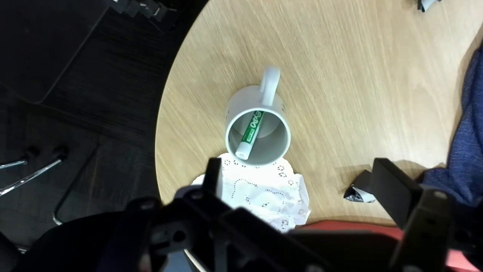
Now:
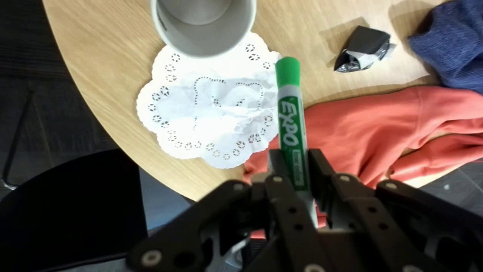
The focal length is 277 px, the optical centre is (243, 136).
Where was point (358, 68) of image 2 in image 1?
[362, 200]
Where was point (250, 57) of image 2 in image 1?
[280, 174]
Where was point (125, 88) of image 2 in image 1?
[186, 174]
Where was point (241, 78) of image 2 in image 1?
[270, 187]
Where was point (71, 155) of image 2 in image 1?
[107, 204]
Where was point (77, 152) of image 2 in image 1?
[112, 202]
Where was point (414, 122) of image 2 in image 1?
hidden
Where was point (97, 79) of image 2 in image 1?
[170, 164]
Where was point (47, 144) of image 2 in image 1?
[91, 189]
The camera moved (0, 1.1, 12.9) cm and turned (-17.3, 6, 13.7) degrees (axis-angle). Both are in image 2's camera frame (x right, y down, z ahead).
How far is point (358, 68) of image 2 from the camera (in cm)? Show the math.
In image 1: (362, 200)
Lens distortion: small
With the camera's turn undone = (362, 200) rotated by (17.3, -6, -13.7) degrees = (330, 90)
Shift in x = 330 - 358 = -28 px
Pixels from centre = 330 - 243 = 87 px
Depth = (focal length * move right - pixels from centre * move ahead) / shift = (277 * 0 - 87 * 12.9) / (-28) = (0 - 1122.3) / (-28) = -1122.3 / (-28) = 40.1 cm
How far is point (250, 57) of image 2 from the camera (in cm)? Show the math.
In image 1: (280, 174)
Lens distortion: small
With the camera's turn undone = (280, 174) rotated by (17.3, -6, -13.7) degrees = (249, 84)
Shift in y = 84 - 57 = 27 px
Pixels from centre = 84 - 136 = -52 px
Depth = (focal length * move down - pixels from centre * move ahead) / shift = (277 * 1.1 - (-52) * 12.9) / 27 = (304.7 - (-670.8)) / 27 = 975.5 / 27 = 36.1 cm
